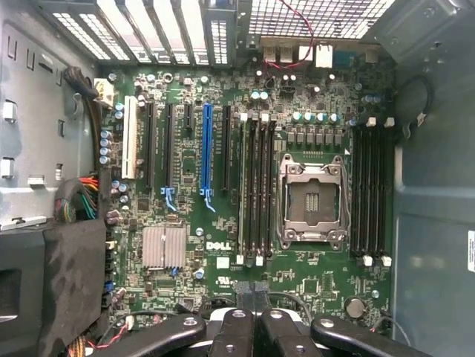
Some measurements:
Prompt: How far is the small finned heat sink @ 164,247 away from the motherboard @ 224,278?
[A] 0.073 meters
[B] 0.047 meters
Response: [A]

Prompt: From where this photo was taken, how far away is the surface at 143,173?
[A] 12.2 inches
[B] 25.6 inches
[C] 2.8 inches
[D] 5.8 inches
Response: [A]

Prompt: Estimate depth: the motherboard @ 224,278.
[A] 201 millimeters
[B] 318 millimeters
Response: [B]

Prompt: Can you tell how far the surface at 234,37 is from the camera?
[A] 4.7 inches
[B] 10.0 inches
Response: [B]

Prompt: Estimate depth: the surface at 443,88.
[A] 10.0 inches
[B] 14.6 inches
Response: [A]

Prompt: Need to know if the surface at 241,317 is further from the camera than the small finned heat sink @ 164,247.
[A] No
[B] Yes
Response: [A]

